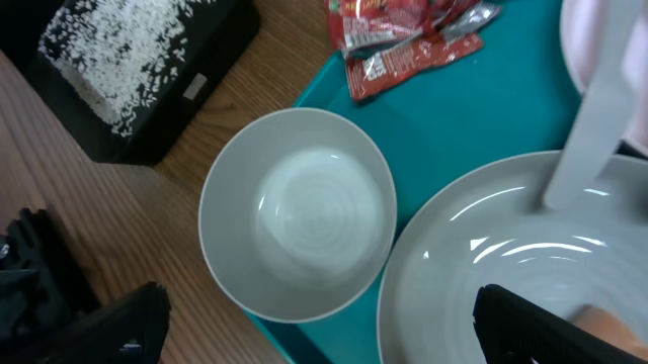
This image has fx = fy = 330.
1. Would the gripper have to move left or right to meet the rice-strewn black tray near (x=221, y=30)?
left
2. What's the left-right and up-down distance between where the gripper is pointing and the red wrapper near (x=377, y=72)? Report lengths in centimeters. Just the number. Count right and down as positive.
3.6, -4.6
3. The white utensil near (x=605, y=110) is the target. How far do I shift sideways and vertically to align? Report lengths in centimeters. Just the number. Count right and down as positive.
14.2, -3.5
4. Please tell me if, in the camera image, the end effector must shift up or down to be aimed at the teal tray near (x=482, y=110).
up
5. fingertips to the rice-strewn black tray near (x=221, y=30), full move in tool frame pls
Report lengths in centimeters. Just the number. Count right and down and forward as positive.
-7.6, -7.2, 19.7
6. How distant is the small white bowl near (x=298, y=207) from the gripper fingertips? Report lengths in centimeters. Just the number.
13.7
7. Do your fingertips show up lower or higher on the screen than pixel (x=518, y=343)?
higher
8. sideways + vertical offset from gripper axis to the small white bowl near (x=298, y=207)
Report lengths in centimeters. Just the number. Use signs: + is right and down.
-1.7, 4.2
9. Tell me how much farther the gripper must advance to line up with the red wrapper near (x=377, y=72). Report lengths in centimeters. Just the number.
15.7
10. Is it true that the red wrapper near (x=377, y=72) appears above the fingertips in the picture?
yes
